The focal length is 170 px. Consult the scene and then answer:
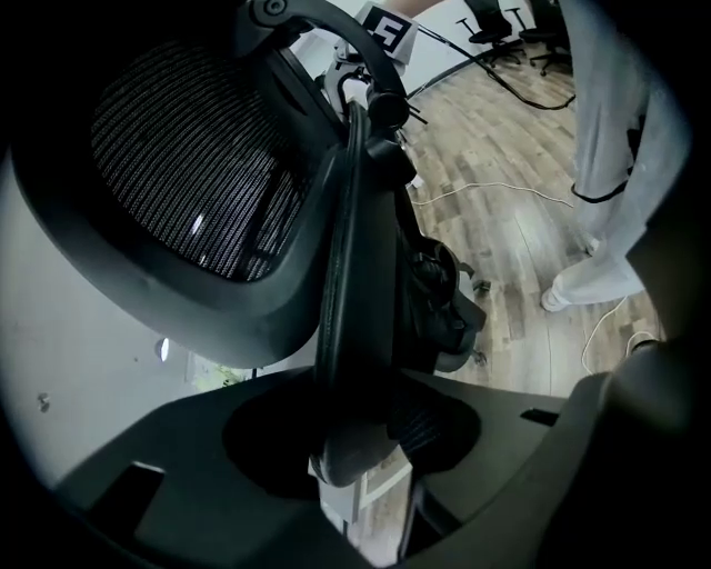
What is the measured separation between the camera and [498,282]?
750mm

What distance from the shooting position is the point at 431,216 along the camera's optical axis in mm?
1158

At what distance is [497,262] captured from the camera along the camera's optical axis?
770mm

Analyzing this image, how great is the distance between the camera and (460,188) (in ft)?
3.31

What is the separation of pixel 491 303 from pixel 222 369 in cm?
116.6

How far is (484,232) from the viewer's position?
33.25 inches

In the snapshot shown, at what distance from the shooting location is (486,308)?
77.3 cm

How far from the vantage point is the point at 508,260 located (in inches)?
28.54

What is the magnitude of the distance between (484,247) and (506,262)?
0.16 meters

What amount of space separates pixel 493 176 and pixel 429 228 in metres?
0.60

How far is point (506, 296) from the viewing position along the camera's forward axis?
0.71 meters

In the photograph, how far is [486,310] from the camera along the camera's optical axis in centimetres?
76.8

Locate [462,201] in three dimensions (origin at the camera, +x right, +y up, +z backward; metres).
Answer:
(0.743, 0.575, -0.984)

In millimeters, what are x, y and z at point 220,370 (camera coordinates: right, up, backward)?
(-361, -231, -341)

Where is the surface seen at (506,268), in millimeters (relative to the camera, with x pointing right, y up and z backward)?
(816, 84, -730)

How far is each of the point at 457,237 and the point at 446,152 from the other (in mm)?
890
